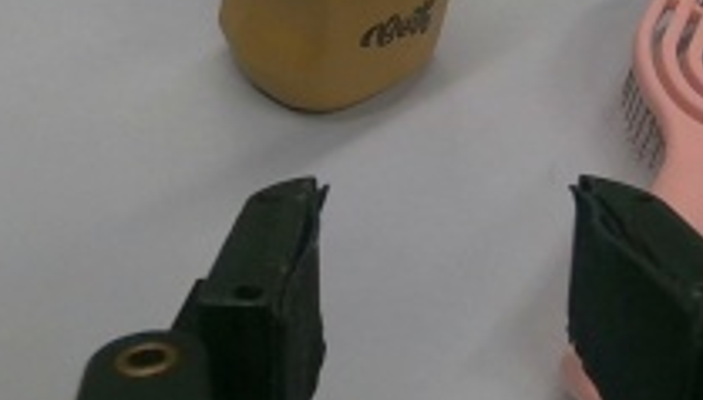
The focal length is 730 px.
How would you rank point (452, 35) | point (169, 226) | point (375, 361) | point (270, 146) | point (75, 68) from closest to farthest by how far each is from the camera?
point (375, 361), point (169, 226), point (270, 146), point (75, 68), point (452, 35)

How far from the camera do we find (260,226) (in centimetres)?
9.2

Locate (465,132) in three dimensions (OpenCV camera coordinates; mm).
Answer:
(42, -25, 266)

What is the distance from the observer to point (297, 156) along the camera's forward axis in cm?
25.4

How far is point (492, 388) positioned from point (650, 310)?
128mm

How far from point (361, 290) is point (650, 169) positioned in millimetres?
117

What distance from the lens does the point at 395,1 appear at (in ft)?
0.793

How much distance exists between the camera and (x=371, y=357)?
20.4 cm

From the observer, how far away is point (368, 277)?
8.75 inches

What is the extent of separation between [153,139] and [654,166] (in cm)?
17.5

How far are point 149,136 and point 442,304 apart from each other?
11.7 centimetres

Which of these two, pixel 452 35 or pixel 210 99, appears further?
pixel 452 35

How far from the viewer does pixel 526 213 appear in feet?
0.794

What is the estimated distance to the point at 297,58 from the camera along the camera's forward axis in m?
0.248

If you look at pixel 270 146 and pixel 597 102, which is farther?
pixel 597 102

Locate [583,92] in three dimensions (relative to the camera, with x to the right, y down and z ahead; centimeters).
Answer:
(9.2, -4.2, 28.5)

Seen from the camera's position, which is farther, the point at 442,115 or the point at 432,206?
the point at 442,115

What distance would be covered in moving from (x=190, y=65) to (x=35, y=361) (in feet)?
0.421

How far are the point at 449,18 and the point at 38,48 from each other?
0.166 metres

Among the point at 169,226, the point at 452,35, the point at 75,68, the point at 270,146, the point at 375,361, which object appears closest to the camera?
the point at 375,361

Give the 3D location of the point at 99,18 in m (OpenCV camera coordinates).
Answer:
(-0.102, -0.074, 0.298)

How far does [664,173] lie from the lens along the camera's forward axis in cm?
22.8

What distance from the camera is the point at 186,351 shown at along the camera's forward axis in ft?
0.238
